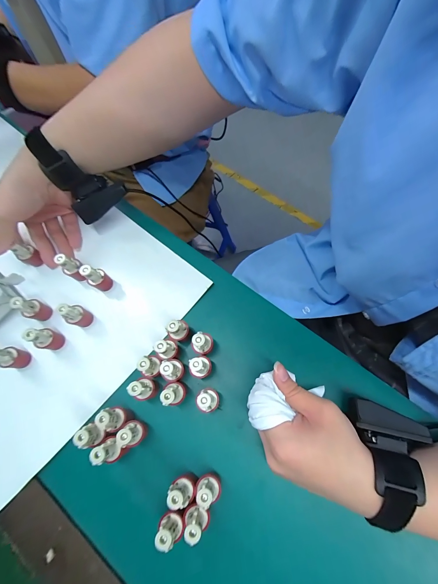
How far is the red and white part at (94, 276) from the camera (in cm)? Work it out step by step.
Edge pixels: (80, 266), (111, 289)
Physical size ≈ 4.7 cm
Size in pixels = sqrt((111 - 80)^2 + (289 - 266)^2) = 39 px
Focal length ≈ 250 px
Depth = focal length * physical size / size in pixels = 250 * 4.7 / 39 = 30.1 cm
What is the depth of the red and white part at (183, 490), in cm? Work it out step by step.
Edge pixels: (181, 475), (181, 510)
Physical size ≈ 3.3 cm
Size in pixels = 510 - 475 = 35 px
Depth = focal length * physical size / size in pixels = 250 * 3.3 / 35 = 23.6 cm
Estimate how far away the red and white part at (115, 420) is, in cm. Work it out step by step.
Edge pixels: (100, 430), (124, 408)
Physical size ≈ 3.4 cm
Size in pixels = sqrt((124 - 100)^2 + (430 - 408)^2) = 33 px
Depth = focal length * physical size / size in pixels = 250 * 3.4 / 33 = 25.8 cm
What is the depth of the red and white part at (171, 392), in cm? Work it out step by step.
Edge pixels: (159, 395), (186, 395)
Physical size ≈ 2.8 cm
Size in pixels = 186 - 159 = 27 px
Depth = focal length * physical size / size in pixels = 250 * 2.8 / 27 = 25.9 cm
